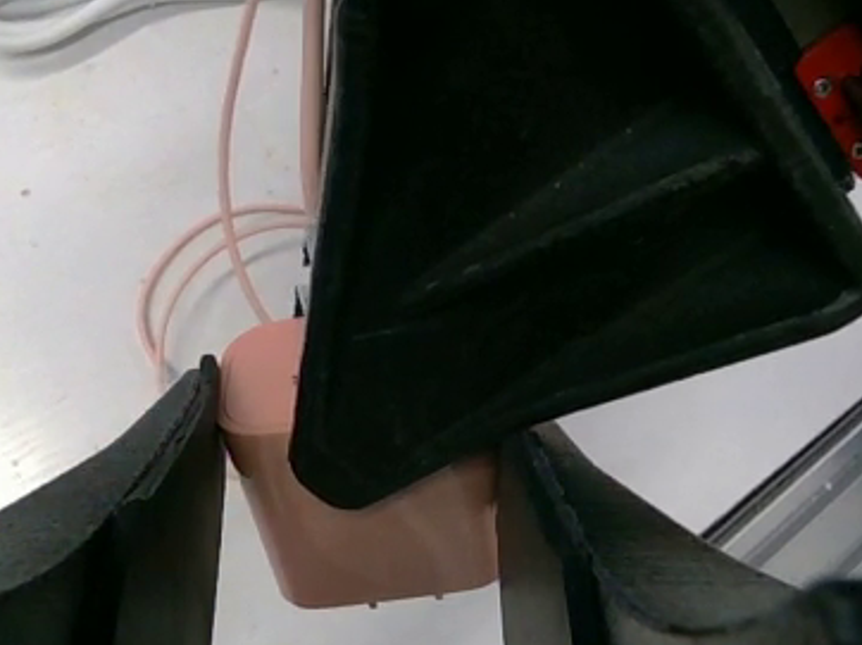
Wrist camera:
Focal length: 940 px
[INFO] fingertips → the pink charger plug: 0.024 m
